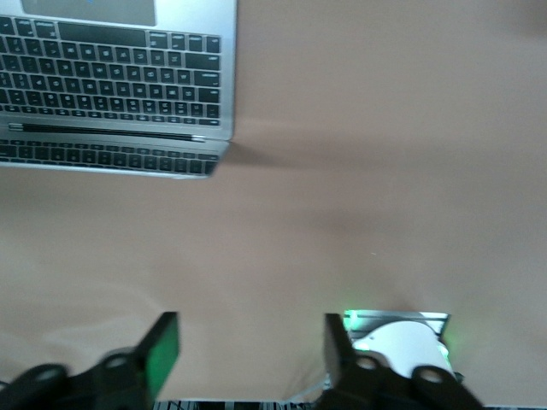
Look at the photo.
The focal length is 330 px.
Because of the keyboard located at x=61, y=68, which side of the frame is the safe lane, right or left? right
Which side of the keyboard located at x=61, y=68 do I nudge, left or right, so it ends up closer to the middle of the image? left
